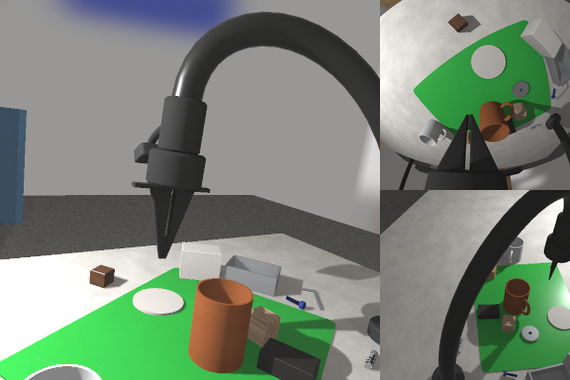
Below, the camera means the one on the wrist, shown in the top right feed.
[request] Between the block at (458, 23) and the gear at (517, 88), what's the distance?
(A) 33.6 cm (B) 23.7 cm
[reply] (B) 23.7 cm
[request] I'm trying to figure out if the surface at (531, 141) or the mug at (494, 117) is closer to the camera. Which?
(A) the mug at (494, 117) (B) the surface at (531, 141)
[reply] (A) the mug at (494, 117)
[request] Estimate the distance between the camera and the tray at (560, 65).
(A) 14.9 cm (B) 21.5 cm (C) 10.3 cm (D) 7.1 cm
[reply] (B) 21.5 cm
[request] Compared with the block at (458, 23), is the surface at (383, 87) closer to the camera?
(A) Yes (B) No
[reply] (B) No
